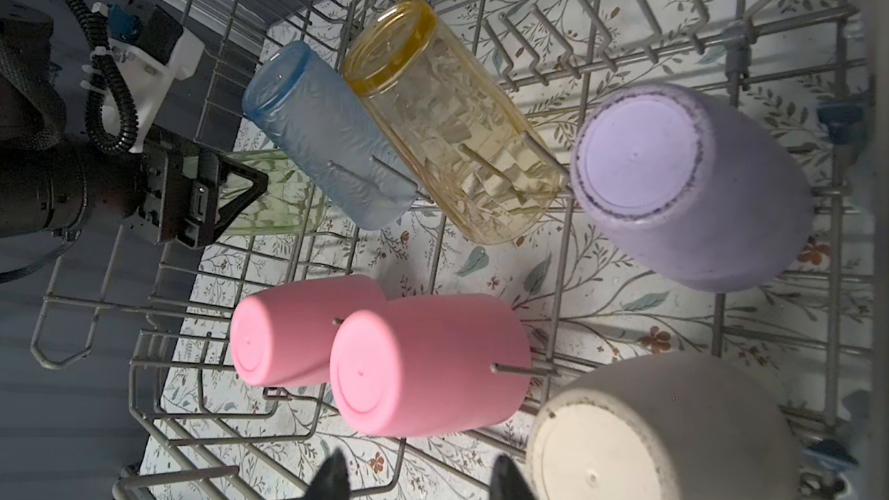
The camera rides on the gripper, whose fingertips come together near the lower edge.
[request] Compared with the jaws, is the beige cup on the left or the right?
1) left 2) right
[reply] 2)
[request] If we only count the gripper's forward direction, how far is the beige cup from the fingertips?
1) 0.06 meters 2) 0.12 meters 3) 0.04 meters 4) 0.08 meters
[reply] 3)
